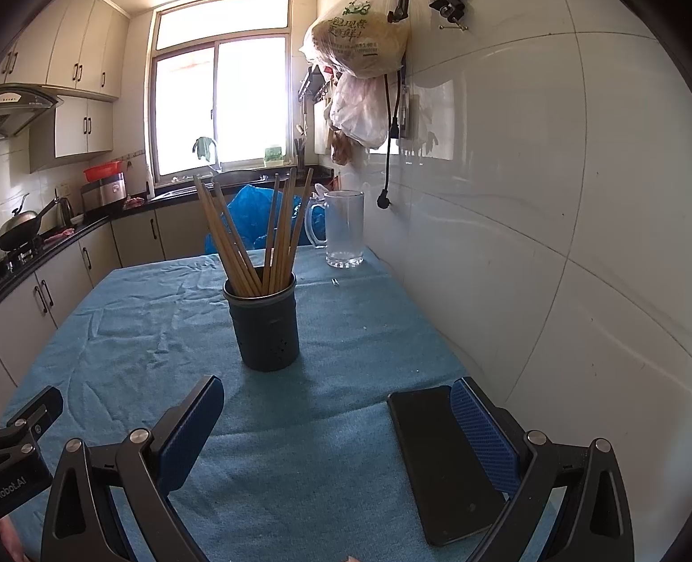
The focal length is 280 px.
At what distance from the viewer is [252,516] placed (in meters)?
0.145

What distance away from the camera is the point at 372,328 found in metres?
0.380

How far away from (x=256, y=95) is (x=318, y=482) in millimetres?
2280

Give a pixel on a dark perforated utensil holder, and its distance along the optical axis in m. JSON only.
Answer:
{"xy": [265, 322], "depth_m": 0.269}

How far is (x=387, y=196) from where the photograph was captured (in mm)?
789

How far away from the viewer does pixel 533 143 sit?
268mm

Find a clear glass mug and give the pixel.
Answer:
[344,228]

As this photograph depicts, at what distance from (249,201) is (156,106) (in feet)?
5.800

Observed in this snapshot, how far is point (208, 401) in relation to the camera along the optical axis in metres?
0.086

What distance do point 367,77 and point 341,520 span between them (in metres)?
0.825

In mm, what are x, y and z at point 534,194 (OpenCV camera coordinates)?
(253, -120, 292)

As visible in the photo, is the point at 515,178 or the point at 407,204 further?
the point at 407,204

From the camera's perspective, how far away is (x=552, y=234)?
0.898 ft

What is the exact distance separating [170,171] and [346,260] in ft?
6.662

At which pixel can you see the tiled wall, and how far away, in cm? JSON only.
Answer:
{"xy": [543, 190], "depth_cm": 27.5}

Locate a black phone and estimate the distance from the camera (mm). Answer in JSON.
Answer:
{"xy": [445, 467], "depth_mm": 183}

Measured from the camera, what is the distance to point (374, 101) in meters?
0.656

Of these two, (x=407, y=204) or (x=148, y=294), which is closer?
(x=148, y=294)

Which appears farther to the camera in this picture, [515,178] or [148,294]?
[148,294]

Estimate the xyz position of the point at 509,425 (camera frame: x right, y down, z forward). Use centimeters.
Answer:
(5.4, 4.5, 6.8)

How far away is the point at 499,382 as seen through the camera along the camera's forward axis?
1.277ft

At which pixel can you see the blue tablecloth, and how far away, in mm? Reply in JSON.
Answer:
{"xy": [342, 347], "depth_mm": 345}
